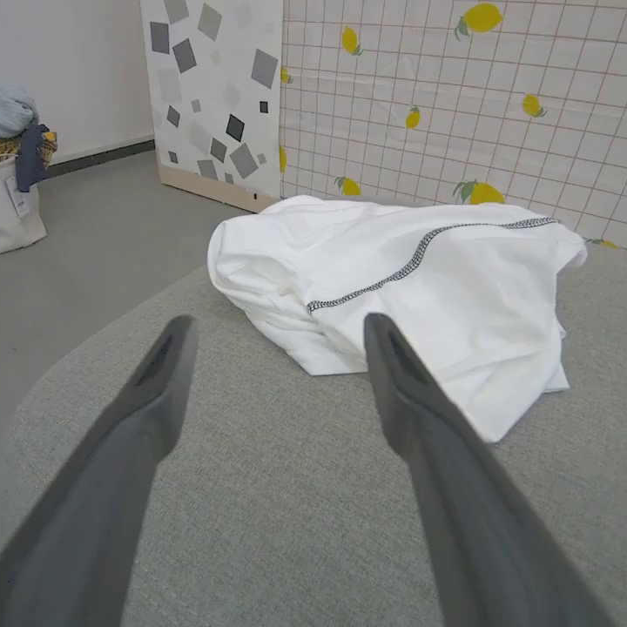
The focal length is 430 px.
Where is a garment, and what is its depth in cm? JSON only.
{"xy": [318, 262], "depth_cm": 33.3}
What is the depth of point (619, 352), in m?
0.291
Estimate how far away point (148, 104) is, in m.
1.891
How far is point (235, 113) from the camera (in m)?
1.258
